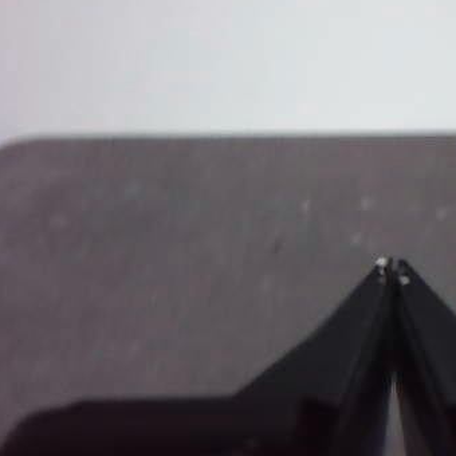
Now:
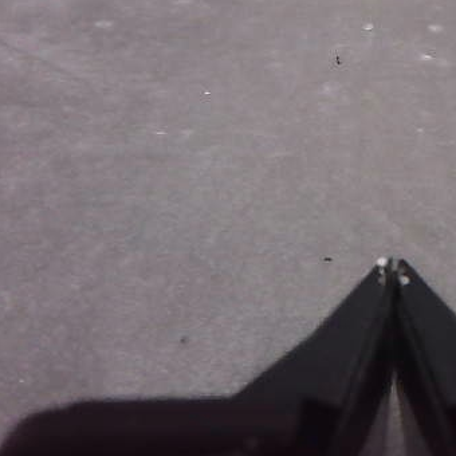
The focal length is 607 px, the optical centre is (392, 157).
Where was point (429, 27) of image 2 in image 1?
[361, 203]
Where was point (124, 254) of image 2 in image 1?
out of view
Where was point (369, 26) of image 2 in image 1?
[306, 205]
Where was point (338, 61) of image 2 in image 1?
[276, 249]
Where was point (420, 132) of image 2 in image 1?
hidden
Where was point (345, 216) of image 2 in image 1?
hidden
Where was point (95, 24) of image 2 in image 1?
[51, 222]
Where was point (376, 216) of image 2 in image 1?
hidden
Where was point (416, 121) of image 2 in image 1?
hidden
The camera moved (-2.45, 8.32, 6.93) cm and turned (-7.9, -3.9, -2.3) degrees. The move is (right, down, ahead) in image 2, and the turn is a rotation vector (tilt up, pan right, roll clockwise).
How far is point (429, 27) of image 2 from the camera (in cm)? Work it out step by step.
Match in image 1: (361, 203)
Lens distortion: small
With the camera's turn undone = (361, 203) rotated by (7.9, 3.9, 2.3) degrees = (402, 119)
Parallax in y = 119 - 27 = 92 px
Pixels from centre = 119 - 157 = -38 px
Depth = (focal length * move down - pixels from centre * move ahead) / parallax = (607 * 8.32 - (-38) * 6.93) / 92 = (5050.24 - (-263.34)) / 92 = 5313.58 / 92 = 57.8 cm
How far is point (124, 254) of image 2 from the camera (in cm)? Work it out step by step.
Match in image 1: out of view, so can't triangulate
Depth ≈ 29.7 cm
